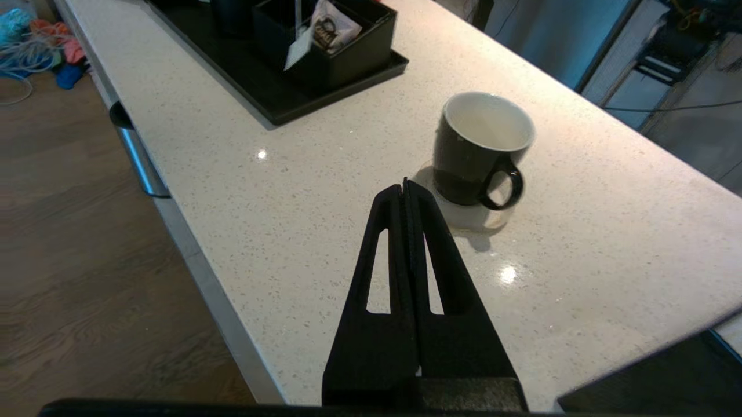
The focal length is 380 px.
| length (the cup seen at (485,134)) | 11.7 centimetres |
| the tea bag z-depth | 47.4 centimetres |
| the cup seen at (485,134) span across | 8.3 centimetres |
